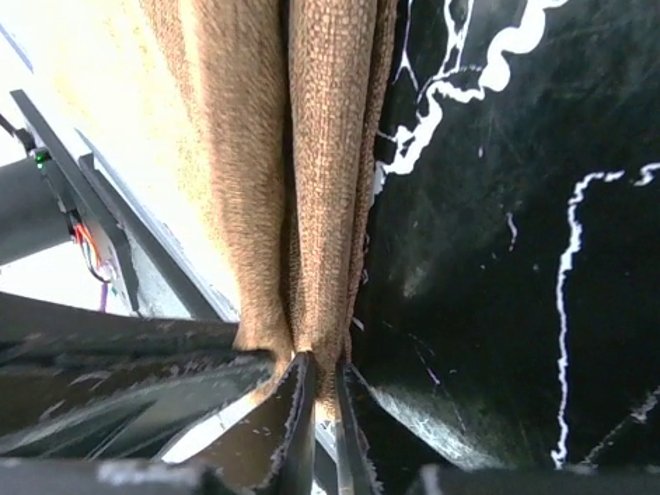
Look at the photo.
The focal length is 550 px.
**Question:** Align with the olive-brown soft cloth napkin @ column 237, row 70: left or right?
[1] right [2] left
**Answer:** 2

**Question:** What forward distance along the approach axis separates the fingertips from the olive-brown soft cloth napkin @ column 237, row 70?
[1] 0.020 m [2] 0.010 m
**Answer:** 1

